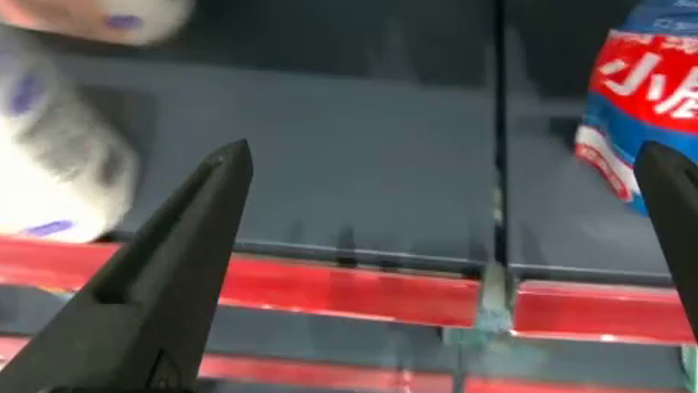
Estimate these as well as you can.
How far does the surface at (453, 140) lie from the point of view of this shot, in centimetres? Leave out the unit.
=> 31.7
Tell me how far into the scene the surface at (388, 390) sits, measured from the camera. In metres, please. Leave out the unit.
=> 0.638
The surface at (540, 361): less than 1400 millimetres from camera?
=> yes
